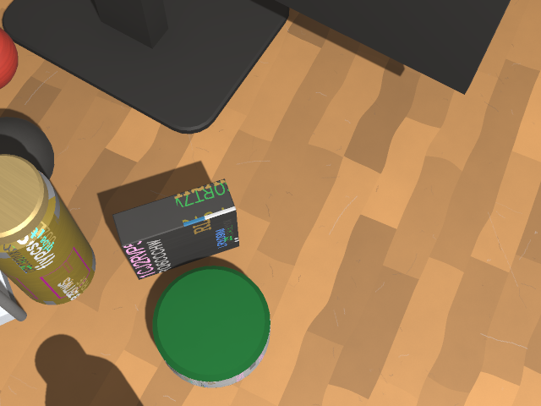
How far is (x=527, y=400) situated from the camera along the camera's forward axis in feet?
1.796

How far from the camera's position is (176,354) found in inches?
20.60

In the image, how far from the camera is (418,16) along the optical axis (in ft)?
1.540

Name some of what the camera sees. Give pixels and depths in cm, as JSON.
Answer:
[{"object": "box", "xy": [178, 229], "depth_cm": 51.7}]

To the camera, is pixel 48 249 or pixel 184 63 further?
pixel 184 63

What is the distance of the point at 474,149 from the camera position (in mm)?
628

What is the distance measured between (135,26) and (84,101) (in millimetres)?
77

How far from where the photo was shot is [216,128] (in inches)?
24.94

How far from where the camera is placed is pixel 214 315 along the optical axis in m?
0.535

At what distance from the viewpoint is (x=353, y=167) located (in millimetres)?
620

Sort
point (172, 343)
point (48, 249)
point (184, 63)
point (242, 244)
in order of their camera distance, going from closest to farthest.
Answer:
point (48, 249)
point (172, 343)
point (242, 244)
point (184, 63)

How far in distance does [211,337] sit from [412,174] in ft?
0.714

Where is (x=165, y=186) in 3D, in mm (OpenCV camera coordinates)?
(-86, -14, 612)

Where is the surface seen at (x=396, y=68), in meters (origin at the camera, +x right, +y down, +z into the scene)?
(0.112, -0.119, 0.658)

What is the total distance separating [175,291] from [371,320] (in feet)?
0.496

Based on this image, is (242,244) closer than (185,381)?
No

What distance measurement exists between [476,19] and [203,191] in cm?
21.4

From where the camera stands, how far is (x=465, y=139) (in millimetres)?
631
